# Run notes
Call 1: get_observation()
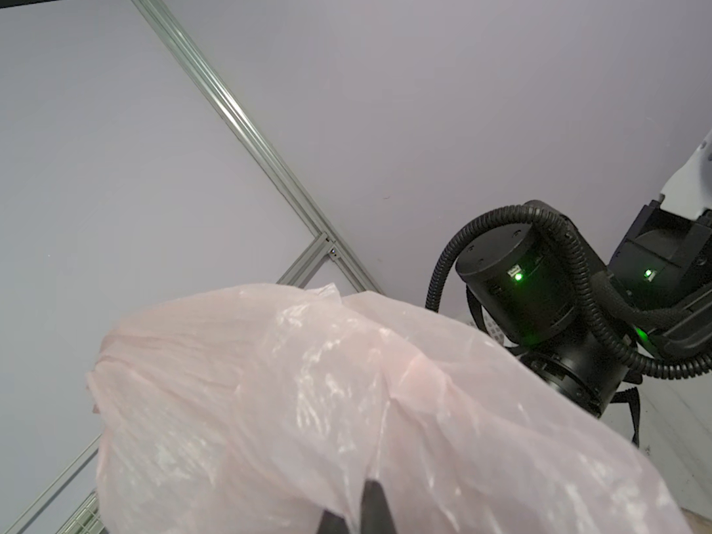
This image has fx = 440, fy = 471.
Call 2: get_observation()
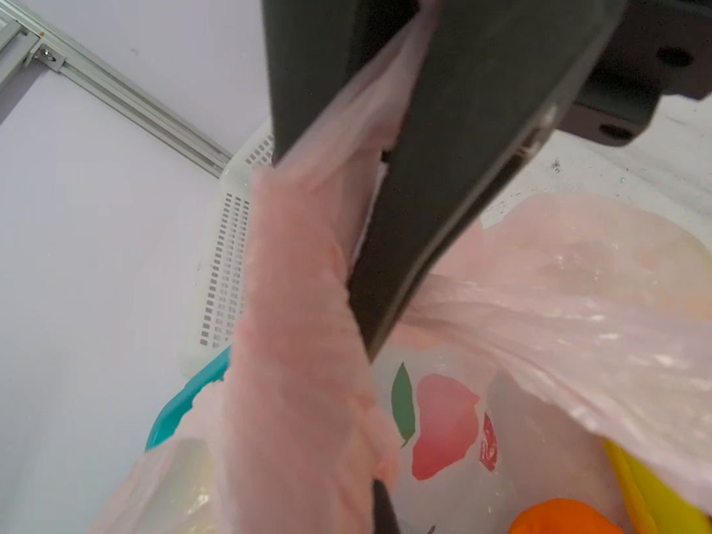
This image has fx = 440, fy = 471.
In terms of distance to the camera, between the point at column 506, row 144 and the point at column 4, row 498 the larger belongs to the point at column 4, row 498.
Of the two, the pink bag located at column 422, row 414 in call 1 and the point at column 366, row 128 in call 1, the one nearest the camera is the pink bag located at column 422, row 414 in call 1.
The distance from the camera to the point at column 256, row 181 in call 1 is 852 mm.
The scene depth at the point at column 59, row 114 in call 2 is 543 mm.
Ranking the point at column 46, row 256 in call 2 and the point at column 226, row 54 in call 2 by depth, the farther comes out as the point at column 226, row 54 in call 2.
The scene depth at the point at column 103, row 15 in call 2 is 537 mm.
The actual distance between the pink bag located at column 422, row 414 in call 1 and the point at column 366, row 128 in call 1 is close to 718 mm.
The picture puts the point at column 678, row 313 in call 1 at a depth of 237 mm.
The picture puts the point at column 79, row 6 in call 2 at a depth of 528 mm.
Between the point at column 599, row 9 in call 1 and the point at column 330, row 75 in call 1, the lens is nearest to the point at column 599, row 9 in call 1.
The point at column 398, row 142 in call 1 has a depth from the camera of 761 mm.
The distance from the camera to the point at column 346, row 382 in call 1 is 108 mm.
